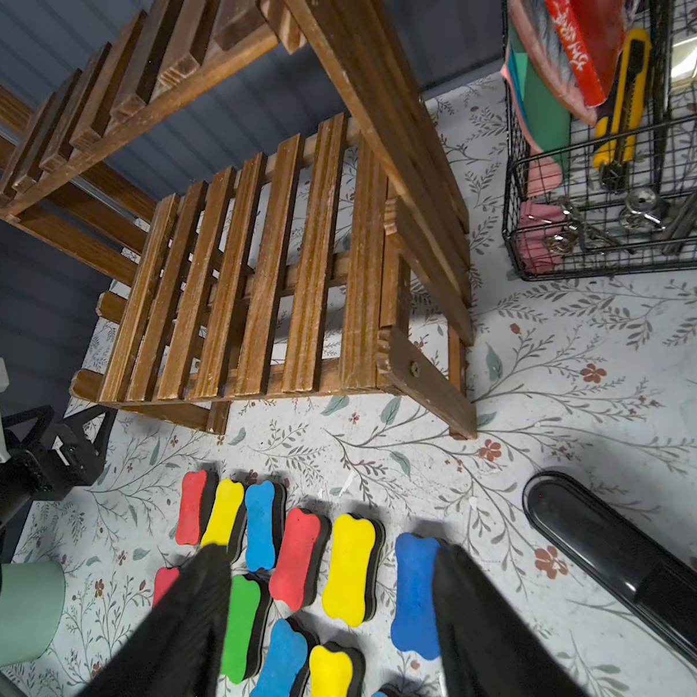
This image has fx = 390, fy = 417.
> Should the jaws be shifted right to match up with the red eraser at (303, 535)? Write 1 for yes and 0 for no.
0
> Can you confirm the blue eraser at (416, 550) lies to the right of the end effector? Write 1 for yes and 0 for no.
1
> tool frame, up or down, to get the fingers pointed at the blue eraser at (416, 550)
down
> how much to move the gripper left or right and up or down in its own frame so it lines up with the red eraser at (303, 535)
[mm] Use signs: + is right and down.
-29, 206
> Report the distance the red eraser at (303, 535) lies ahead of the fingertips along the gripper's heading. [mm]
172
